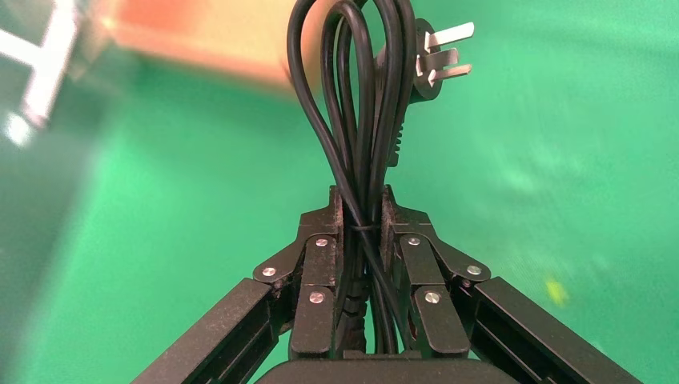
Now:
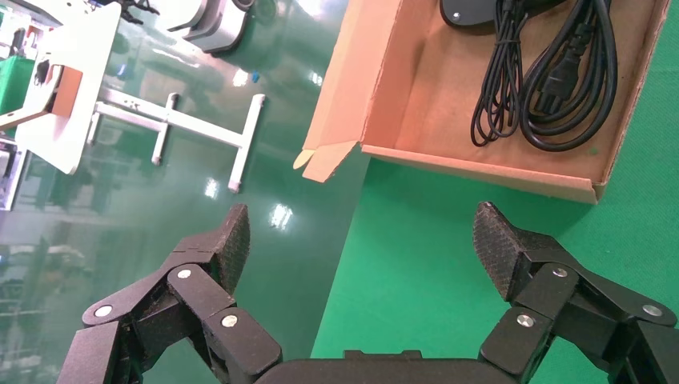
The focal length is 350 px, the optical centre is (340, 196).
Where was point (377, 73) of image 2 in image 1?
out of view
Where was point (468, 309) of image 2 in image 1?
[210, 215]
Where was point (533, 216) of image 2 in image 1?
[268, 126]
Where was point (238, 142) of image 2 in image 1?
[38, 64]
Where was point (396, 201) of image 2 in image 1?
[155, 111]
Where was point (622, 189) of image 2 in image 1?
hidden
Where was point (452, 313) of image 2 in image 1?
[196, 220]
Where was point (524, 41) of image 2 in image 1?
out of view
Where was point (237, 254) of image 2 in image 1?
on the gripper
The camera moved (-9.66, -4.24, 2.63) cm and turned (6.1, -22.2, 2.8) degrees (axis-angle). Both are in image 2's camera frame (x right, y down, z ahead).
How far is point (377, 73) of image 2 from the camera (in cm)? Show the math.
In image 1: out of view, so can't triangulate
Depth by eye ≈ 31.9 cm
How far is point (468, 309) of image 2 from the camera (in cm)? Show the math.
In image 1: (210, 215)
Lens distortion: small
Without the rotation = (210, 215) rotated by (-6.1, 22.2, -2.8) degrees = (352, 254)
Parallax in x = 352 - 468 = -116 px
Pixels from centre = 352 - 340 = 12 px
Depth = (focal length × move right - pixels from centre × move ahead) / parallax = (350 × (-9.66) - 12 × 2.63) / (-116) = (-3381 - 31.56) / (-116) = -3412.56 / (-116) = 29.4 cm
